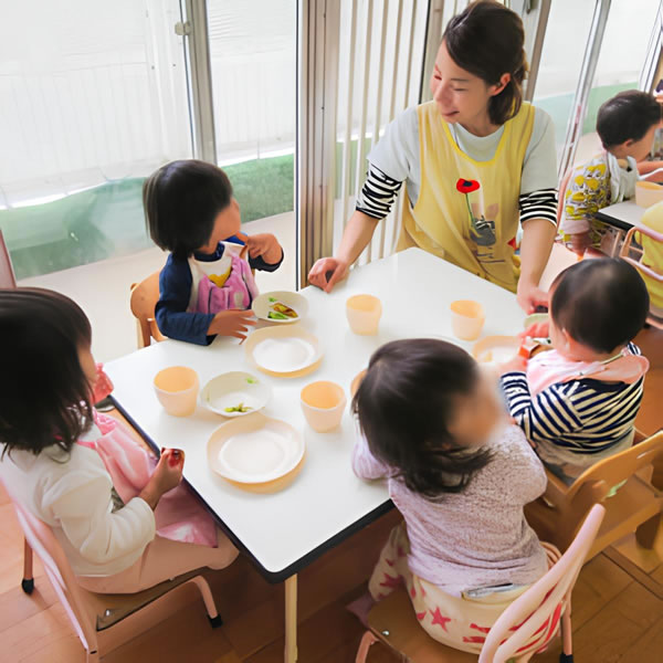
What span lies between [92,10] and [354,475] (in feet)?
5.32

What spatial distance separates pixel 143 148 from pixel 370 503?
5.31 feet

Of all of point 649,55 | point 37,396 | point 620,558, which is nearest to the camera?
point 37,396

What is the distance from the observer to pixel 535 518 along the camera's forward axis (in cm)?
126

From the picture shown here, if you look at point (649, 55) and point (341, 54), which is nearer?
point (341, 54)

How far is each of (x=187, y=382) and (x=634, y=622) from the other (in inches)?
50.7

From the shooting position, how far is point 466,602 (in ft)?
3.39

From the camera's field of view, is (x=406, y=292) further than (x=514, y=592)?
Yes

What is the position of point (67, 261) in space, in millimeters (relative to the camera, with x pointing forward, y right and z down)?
(2188, -961, -256)

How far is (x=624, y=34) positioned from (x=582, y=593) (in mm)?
3393

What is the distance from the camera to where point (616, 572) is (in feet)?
5.44

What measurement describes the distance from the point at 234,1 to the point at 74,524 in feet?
5.97

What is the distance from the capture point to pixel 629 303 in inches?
44.1

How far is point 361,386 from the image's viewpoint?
0.96 metres

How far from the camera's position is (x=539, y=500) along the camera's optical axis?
1254 mm

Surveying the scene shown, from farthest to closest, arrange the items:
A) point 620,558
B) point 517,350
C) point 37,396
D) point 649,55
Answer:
point 649,55
point 620,558
point 517,350
point 37,396

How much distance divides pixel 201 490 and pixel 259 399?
0.25 metres

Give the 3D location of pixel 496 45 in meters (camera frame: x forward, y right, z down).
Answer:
(1.53, 0.42, -0.73)

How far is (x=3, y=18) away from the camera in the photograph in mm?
1672

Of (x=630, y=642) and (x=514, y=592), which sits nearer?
(x=514, y=592)

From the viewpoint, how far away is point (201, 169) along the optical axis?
4.59 ft

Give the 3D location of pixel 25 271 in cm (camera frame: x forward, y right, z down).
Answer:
(209, -106, -21)

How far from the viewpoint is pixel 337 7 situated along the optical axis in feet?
6.66
